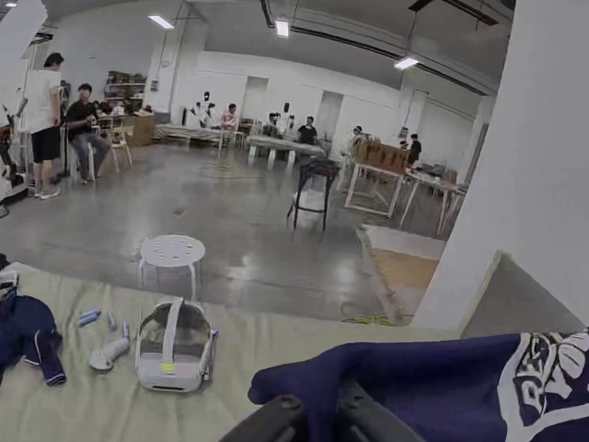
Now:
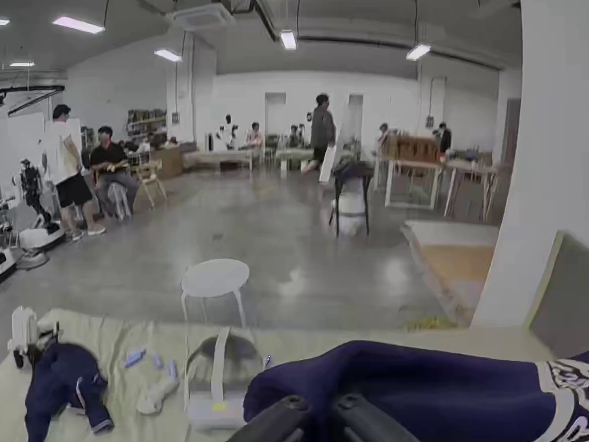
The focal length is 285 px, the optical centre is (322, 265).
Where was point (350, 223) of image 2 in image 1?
[308, 217]
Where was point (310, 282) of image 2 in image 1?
[260, 268]
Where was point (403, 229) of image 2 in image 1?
[358, 231]
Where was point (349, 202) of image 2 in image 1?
[310, 198]
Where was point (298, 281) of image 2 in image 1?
[249, 266]
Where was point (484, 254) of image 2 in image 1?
[429, 265]
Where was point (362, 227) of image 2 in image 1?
[319, 223]
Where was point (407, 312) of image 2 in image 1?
[350, 309]
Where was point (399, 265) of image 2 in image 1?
[348, 265]
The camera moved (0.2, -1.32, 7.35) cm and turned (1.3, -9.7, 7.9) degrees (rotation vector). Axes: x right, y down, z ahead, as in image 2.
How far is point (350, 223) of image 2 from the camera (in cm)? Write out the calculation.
In image 1: (308, 217)
Lens distortion: small
With the camera's turn undone = (308, 217) rotated by (-1.3, 9.7, -7.9) degrees = (350, 222)
Parallax in y = 222 - 223 = -1 px, too small to triangulate
Depth by eye ≈ 293.5 cm
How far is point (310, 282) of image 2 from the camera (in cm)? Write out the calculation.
In image 1: (260, 268)
Lens distortion: small
With the camera's turn undone = (260, 268) rotated by (-1.3, 9.7, -7.9) degrees = (310, 279)
Parallax in y = 279 - 282 = -3 px, too small to triangulate
Depth by eye ≈ 214.3 cm
